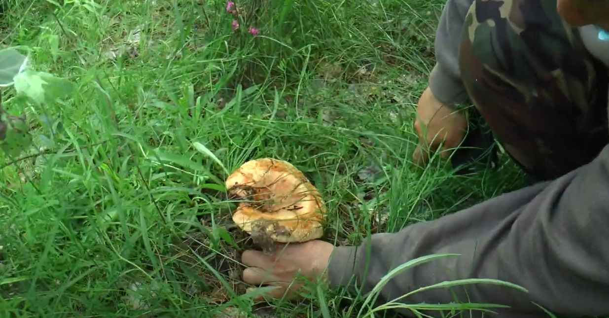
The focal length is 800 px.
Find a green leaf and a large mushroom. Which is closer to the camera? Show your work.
Green leaf: pixel (42, 86), depth ≈ 77.4 cm
Large mushroom: pixel (276, 203), depth ≈ 108.3 cm
Comparison: 77.4 < 108.3
Closer to the camera: green leaf
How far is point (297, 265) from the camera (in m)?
1.063
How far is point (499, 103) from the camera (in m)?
0.993
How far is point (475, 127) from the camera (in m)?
1.175
